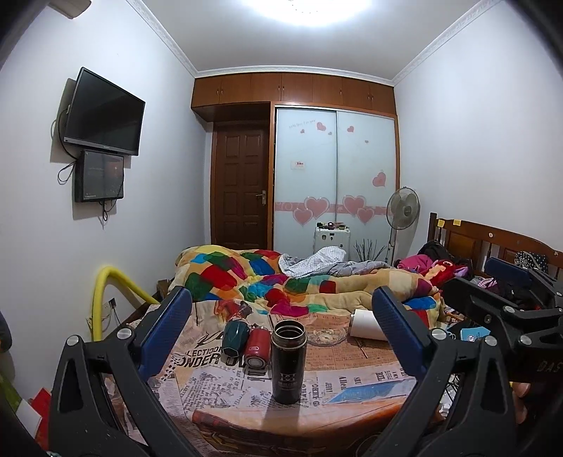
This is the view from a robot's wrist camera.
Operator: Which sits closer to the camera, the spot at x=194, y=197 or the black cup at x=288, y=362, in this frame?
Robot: The black cup at x=288, y=362.
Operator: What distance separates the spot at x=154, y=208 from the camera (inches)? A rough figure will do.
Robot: About 67 in.
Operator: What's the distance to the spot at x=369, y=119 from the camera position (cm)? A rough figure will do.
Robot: About 224 cm.
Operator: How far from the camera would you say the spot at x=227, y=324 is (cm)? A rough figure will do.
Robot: About 54 cm.
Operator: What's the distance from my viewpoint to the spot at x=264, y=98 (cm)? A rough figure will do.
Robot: About 220 cm.
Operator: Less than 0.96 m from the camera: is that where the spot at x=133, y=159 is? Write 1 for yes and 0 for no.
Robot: 0
